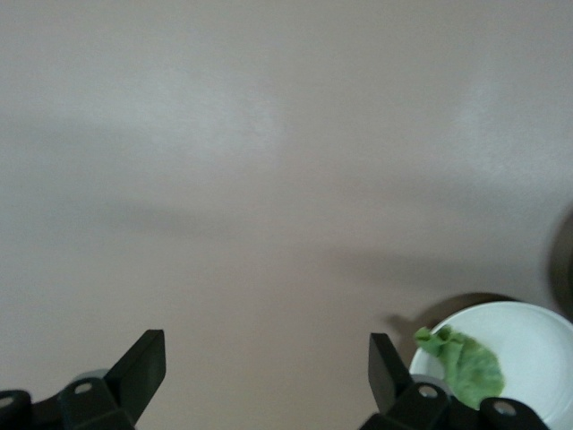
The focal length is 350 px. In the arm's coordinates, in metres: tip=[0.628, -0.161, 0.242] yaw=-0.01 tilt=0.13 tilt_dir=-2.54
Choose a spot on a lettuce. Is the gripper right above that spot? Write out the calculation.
Lettuce: at (466, 364)
Spot straight below the gripper: (302, 238)
Error right in the image ≈ 0.190 m
Error up in the image ≈ -0.147 m
Image right, in the arm's axes = (cos(yaw), sin(yaw)) = (cos(-0.01), sin(-0.01)) = (1.000, -0.010)
Image up, in the arm's axes = (-sin(yaw), cos(yaw)) = (0.010, 1.000)
Move = error right · image right + error up · image up = 0.190 · (1.000, -0.010) + (-0.147) · (0.010, 1.000) = (0.189, -0.149) m
Target = tip + move = (0.628, -0.161) + (0.189, -0.149) = (0.817, -0.310) m
Distance to move = √(0.189² + (-0.149)²) = 0.241 m
Lined up (within 0.02 m)? 0.241 ≥ 0.02, so no
